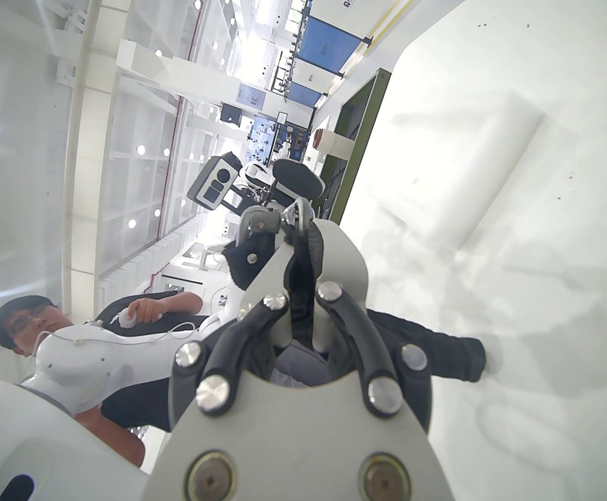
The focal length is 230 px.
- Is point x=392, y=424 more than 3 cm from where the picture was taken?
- Yes.
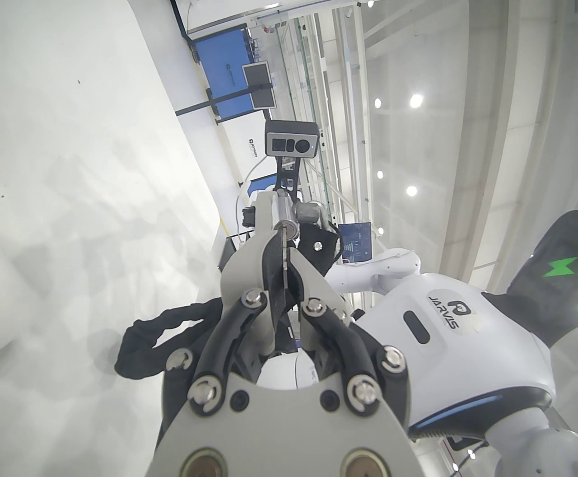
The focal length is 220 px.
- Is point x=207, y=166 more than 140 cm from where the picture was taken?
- Yes.
